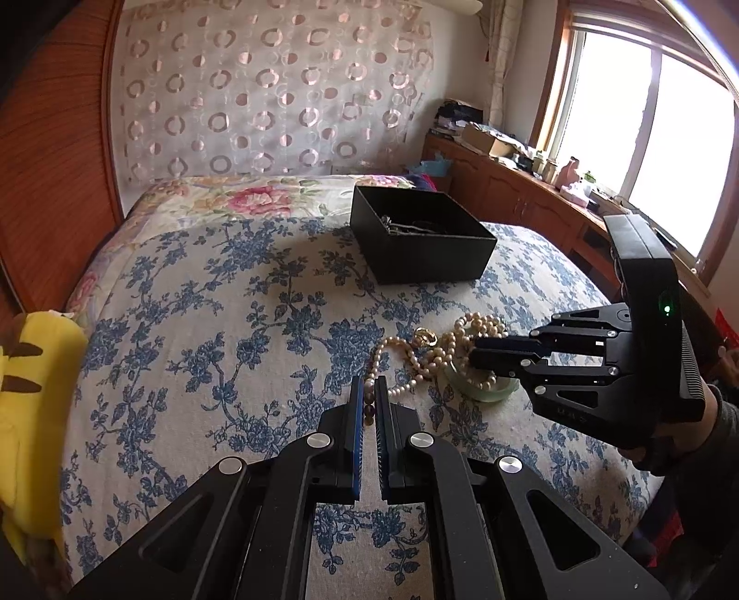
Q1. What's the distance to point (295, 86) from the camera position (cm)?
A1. About 141.4 cm from the camera.

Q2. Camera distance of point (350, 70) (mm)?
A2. 1434 mm, roughly.

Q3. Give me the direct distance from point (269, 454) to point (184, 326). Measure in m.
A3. About 0.131 m.

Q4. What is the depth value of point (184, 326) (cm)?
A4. Close to 20.0 cm.

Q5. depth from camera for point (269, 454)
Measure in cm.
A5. Roughly 14.6 cm.

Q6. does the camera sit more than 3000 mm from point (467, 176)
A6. No.

